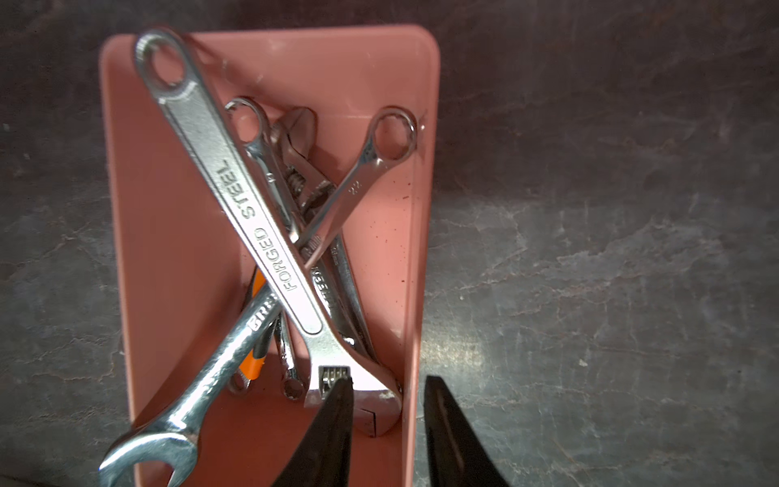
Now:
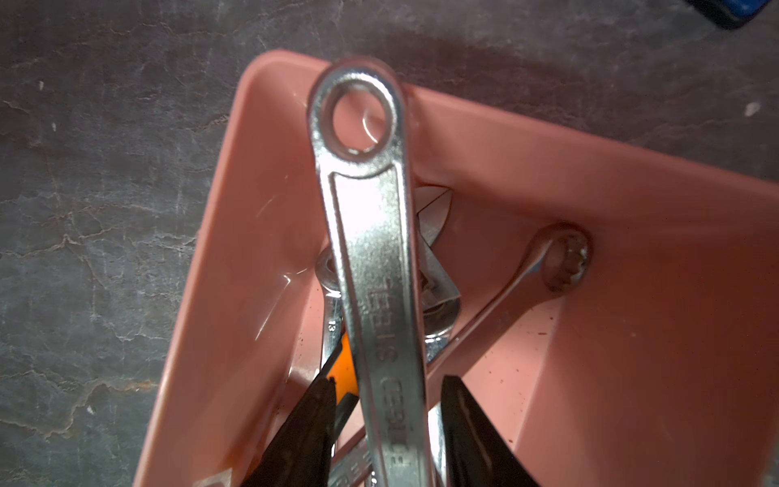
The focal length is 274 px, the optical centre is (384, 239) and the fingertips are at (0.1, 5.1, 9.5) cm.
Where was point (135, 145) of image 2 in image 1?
[87, 150]
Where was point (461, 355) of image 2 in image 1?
[330, 219]
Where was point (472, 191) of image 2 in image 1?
[318, 103]
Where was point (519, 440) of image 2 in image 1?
[408, 278]
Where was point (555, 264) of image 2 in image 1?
[387, 140]
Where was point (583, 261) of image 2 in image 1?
[410, 132]
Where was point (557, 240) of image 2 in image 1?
[380, 120]
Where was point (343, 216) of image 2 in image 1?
[182, 127]
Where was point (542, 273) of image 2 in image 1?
[378, 148]
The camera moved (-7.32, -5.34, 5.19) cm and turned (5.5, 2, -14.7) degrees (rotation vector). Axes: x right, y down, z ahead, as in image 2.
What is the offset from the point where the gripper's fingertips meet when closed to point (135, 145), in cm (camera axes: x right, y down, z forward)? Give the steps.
Match in image 1: (87, 150)
Lens distortion: small
Without the rotation = (87, 150) rotated by (-5.5, -2, 14.7) degrees = (107, 103)
Parallax in y = 103 - 145 = -42 px
Pixels from centre = 103 - 239 = -136 px
Depth = (focal length × move down - pixels from centre × move ahead) / parallax = (274 × (-5.34) - (-136) × 5.19) / (-42) = (-1463.16 - (-705.84)) / (-42) = -757.32 / (-42) = 18.0 cm
Right of the camera ≈ -16.4 cm
Down from the camera ≈ -5.8 cm
From the fingertips = (right, down, depth) - fingertips = (-16.4, -5.8, 18.0) - (0.1, 5.1, 9.5) = (-16.5, -10.9, 8.5) cm
Would the fingertips close on that exact spot? no
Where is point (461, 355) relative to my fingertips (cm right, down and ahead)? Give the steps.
Match in image 1: (330, 219)
Lens distortion: small
Without the rotation = (330, 219) rotated by (-5.5, -2, 14.7) degrees = (324, 231)
Parallax in x = 324 - 461 = -137 px
Pixels from centre = 324 - 384 = -60 px
Depth = (focal length × move right - pixels from centre × move ahead) / parallax = (274 × (-7.32) - (-60) × 5.19) / (-137) = (-2005.68 - (-311.4)) / (-137) = -1694.28 / (-137) = 12.4 cm
Right of the camera ≈ 3.5 cm
Down from the camera ≈ 4.9 cm
From the fingertips = (right, down, depth) - fingertips = (3.5, 4.9, 12.4) - (0.1, 5.1, 9.5) = (3.4, -0.2, 2.9) cm
Would the fingertips close on that exact spot? no
